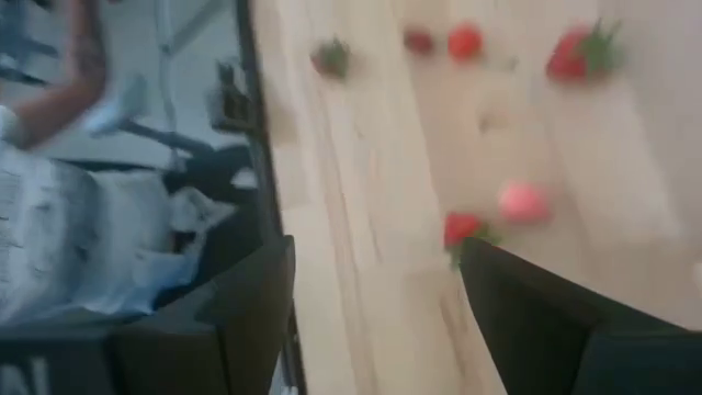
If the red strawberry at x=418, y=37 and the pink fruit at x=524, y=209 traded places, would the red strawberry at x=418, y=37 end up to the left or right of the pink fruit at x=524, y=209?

right

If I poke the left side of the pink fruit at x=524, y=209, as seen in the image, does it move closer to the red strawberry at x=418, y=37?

no

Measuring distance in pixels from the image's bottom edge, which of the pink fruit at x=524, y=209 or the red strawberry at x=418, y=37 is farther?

the red strawberry

